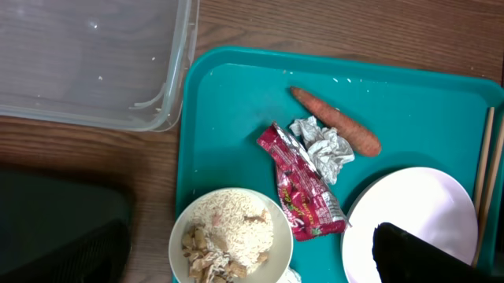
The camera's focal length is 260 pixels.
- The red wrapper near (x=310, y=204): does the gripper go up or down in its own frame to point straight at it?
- down
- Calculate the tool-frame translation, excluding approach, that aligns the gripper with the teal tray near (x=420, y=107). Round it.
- right by 21 cm and down by 3 cm
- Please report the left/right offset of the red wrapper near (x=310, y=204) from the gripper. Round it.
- right by 6 cm
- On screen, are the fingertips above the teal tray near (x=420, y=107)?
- no
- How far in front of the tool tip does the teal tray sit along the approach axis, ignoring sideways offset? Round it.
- 24 cm
